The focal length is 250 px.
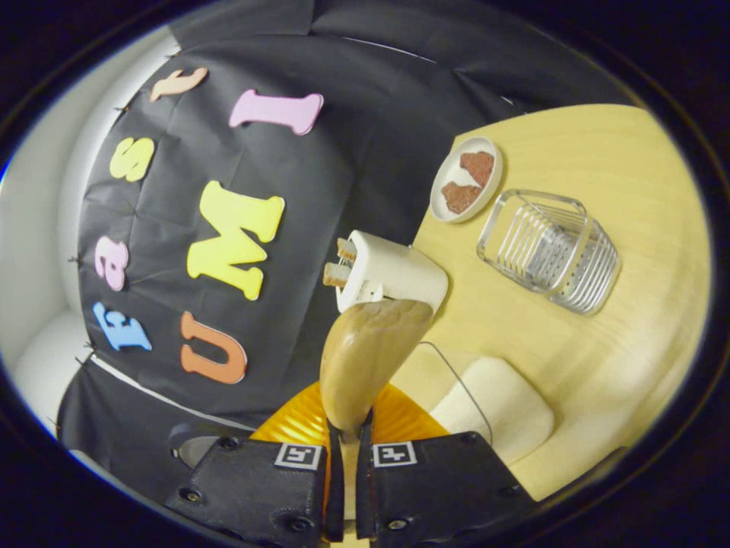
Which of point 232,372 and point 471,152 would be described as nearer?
point 471,152

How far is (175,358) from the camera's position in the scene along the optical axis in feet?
2.405

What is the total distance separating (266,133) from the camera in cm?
57.6

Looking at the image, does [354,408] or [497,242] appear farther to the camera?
[497,242]

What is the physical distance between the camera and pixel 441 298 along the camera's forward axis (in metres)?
0.384

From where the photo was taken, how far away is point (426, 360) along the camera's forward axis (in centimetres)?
38.8

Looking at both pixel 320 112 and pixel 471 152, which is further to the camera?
pixel 320 112

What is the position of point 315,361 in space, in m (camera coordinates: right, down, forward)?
(-0.165, 0.342, 0.789)

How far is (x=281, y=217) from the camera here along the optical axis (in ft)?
2.182

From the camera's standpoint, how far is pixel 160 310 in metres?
0.690

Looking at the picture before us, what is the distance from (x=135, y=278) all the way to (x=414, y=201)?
1.065m

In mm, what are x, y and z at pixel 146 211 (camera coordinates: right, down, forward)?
(-779, -269, 593)

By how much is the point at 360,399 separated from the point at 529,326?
0.239 metres

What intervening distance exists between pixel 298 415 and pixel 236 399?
1003 mm

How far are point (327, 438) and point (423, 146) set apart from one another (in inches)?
30.67

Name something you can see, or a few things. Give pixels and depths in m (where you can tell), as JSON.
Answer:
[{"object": "white toaster", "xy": [390, 272], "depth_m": 0.357}, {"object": "plate", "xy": [467, 179], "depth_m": 0.421}, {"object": "clear rice container", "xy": [500, 399]}]

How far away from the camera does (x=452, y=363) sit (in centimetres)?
32.3

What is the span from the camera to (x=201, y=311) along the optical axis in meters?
0.717
